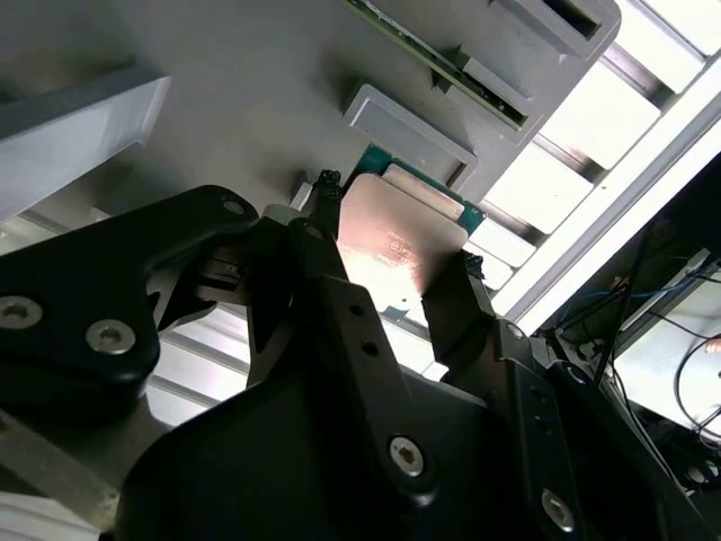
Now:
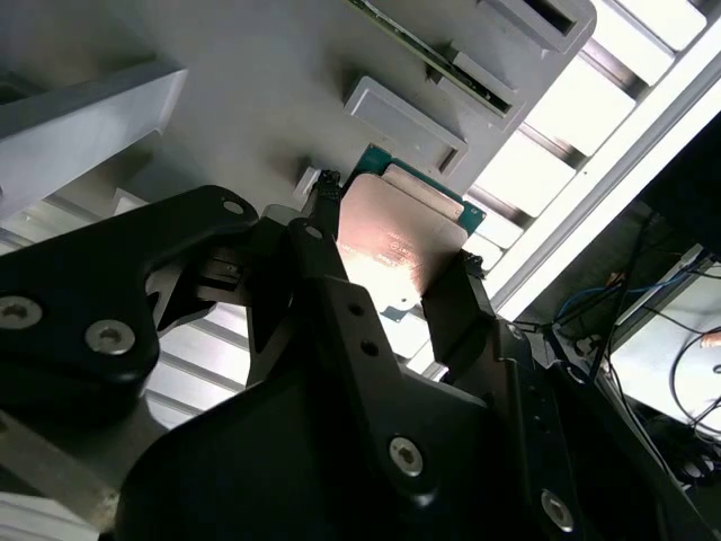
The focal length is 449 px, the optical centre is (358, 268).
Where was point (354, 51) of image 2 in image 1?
[353, 56]
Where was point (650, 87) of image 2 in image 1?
[677, 95]
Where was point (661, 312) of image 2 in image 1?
[666, 317]
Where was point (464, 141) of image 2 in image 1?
[473, 154]
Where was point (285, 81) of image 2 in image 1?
[278, 89]
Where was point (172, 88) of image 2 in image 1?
[155, 96]
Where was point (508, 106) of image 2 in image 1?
[523, 117]
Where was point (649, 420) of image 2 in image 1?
[652, 425]
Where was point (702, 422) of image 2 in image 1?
[707, 427]
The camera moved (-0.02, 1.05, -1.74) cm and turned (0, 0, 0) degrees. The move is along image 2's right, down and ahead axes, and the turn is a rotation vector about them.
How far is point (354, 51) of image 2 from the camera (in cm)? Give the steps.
Match in image 1: (353, 56)
Lens distortion: small
With the camera's turn undone = (353, 56) rotated by (0, 0, 0) degrees = (353, 56)
Disparity in y = 56 - 51 = 5 px, too small to triangulate
Estimated depth ~ 19.3 cm
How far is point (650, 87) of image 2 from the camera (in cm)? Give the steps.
Match in image 1: (677, 95)
Lens distortion: small
With the camera's turn undone = (677, 95) rotated by (0, 0, 0) degrees = (677, 95)
Disparity in x = 677 - 650 = 27 px
Pixels from centre = 677 - 358 = 319 px
Depth = (focal length * move right - pixels from centre * move ahead) / disparity = (449 * (-0.02) - 319 * (-1.74)) / 27 = (-8.98 - (-555.06)) / 27 = 546.08 / 27 = 20.2 cm
